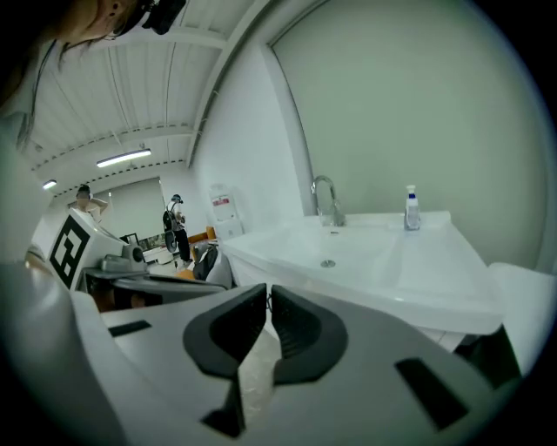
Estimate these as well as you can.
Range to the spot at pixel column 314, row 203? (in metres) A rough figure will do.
0.95 m
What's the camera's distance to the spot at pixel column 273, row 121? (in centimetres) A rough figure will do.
84 cm
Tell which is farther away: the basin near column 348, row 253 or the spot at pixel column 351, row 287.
The basin near column 348, row 253
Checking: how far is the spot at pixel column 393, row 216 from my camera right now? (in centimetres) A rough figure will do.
46 cm
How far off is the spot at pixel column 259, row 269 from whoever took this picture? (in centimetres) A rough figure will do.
55 cm
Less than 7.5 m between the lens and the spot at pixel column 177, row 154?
Yes
